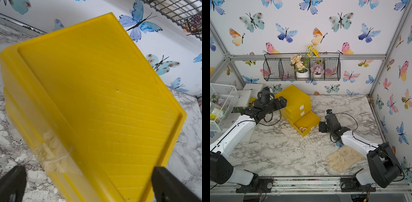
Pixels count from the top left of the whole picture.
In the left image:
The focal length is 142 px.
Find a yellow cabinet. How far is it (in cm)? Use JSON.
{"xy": [92, 95], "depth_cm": 16.1}
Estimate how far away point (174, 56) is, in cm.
52.3
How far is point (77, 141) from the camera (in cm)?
13.4
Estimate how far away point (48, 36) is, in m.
0.159
